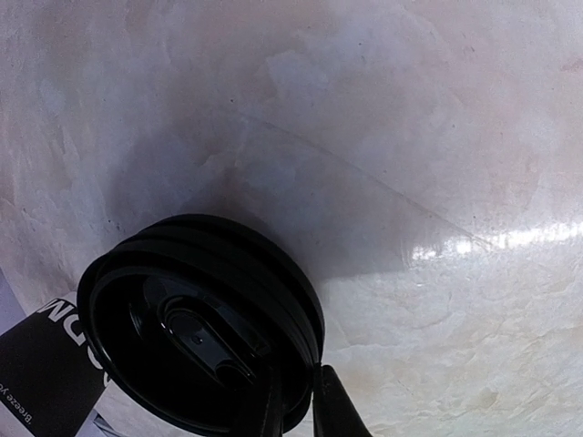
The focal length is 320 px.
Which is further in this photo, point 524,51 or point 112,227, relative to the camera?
point 112,227

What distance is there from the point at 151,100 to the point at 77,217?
0.086 m

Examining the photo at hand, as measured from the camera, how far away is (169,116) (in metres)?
0.111

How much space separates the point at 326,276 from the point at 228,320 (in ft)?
0.133

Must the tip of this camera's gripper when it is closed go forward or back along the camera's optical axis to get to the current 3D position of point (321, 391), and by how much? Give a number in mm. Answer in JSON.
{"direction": "back", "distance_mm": 20}

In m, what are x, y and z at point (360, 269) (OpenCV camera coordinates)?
(0.025, 0.019, 0.116)

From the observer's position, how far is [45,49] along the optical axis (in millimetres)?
113

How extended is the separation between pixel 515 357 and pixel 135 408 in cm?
29.7

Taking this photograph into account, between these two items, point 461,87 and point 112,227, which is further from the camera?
point 112,227

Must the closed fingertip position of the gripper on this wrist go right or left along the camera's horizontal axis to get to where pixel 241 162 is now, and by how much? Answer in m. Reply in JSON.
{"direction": "left", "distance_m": 0.019}

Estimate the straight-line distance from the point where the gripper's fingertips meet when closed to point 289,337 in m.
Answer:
0.016

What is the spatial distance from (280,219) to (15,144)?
176mm

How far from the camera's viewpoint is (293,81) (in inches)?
3.76

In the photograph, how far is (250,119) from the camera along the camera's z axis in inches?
4.10

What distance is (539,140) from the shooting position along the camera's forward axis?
0.263ft

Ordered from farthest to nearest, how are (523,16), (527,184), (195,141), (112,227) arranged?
(112,227)
(195,141)
(527,184)
(523,16)

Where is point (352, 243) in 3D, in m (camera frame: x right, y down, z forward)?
(0.021, 0.009, 0.113)

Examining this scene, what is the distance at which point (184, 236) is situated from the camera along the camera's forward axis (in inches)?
4.02

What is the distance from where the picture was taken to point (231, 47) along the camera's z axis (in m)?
0.095

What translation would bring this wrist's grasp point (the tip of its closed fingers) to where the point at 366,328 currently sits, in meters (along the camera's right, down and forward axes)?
(0.030, -0.005, 0.032)

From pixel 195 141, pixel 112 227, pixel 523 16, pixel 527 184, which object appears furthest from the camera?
pixel 112 227

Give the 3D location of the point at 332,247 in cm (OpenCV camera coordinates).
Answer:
(1.5, 1.0, 11.6)

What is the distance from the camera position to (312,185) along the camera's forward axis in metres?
0.108

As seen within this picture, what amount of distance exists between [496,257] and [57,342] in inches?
8.56

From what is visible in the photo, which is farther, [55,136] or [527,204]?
[55,136]

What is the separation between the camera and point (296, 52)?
9.1 cm

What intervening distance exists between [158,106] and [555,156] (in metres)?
0.143
